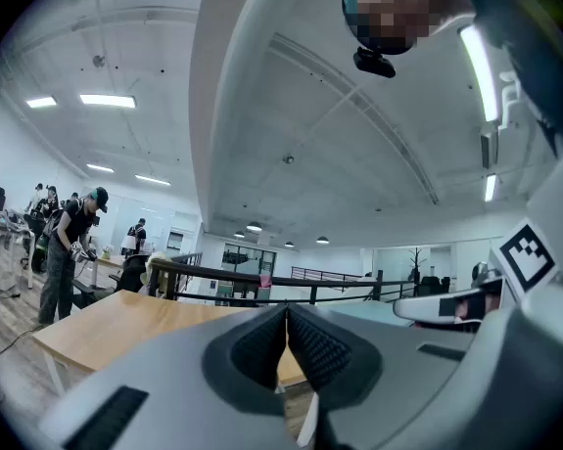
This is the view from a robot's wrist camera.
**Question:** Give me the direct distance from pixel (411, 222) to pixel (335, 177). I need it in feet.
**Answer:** 10.8 ft

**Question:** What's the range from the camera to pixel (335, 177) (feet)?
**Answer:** 13.1 ft

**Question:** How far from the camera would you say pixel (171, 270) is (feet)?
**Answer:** 3.3 ft

